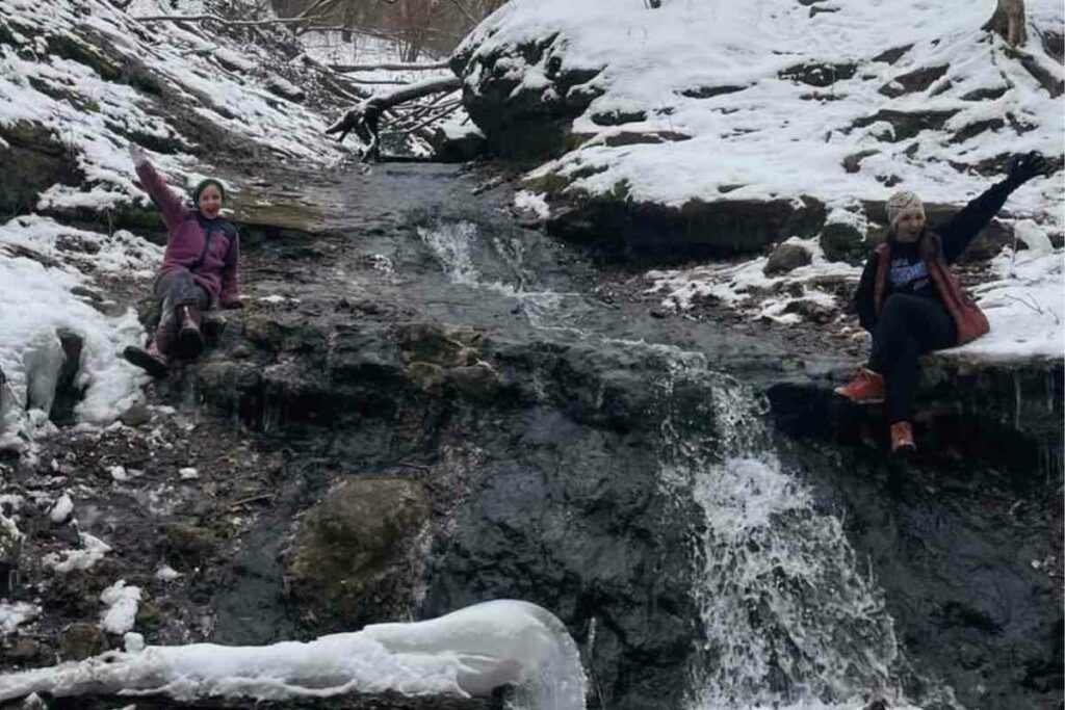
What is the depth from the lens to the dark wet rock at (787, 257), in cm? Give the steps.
Opposite edges: (763, 270), (812, 253)
Actual span across the view ≈ 40.8 cm
Span in the image = √((812 − 763)² + (270 − 253)²) = 52 px
Focal length ≈ 990 px
Depth = focal length × actual span / span in the image = 990 × 40.8 / 52 = 776.8 cm
